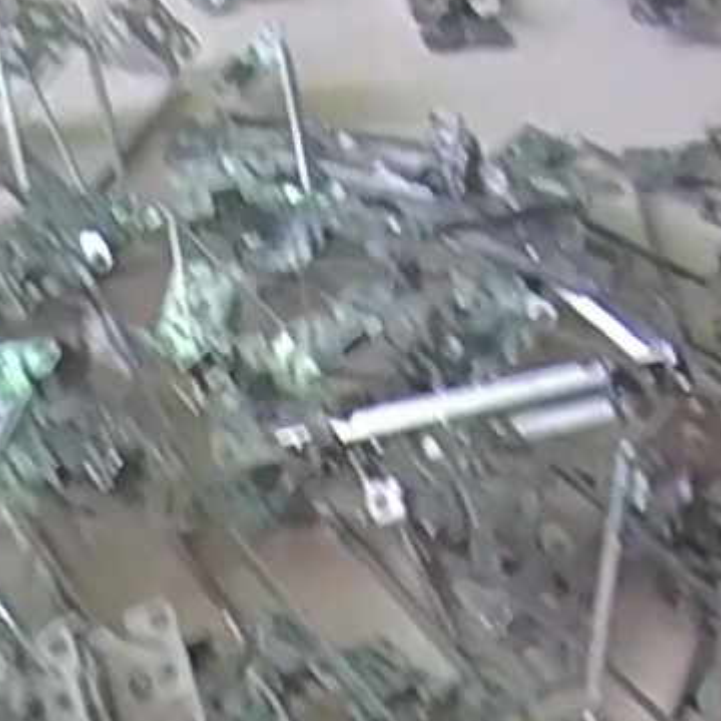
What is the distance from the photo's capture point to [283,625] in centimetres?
35.0

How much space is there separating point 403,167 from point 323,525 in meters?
0.134

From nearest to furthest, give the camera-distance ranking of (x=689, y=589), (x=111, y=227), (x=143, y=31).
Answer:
(x=689, y=589) < (x=111, y=227) < (x=143, y=31)

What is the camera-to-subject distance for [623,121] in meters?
0.522

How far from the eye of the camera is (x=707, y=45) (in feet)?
1.738

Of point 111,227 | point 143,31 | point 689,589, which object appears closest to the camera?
point 689,589

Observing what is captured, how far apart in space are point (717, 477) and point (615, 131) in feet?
0.620

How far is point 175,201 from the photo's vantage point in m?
0.427

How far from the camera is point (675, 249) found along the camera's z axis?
0.453m

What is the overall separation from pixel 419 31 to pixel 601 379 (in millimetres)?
218

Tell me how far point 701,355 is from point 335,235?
0.120 metres

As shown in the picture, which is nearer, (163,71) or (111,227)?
(111,227)

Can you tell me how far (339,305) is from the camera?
418 mm

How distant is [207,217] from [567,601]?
15.8 centimetres

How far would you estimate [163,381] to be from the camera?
39.3cm

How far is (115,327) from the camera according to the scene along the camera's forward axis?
1.311ft

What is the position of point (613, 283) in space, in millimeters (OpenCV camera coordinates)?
(77, -23, 426)

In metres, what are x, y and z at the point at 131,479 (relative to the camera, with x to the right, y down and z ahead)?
(-0.061, 0.032, 0.370)

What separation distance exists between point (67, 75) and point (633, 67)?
0.684 feet

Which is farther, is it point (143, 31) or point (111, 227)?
point (143, 31)

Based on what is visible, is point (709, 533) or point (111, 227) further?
point (111, 227)

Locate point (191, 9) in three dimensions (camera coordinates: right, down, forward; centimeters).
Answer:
(-6.2, -12.9, 51.7)

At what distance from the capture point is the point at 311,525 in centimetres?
38.4
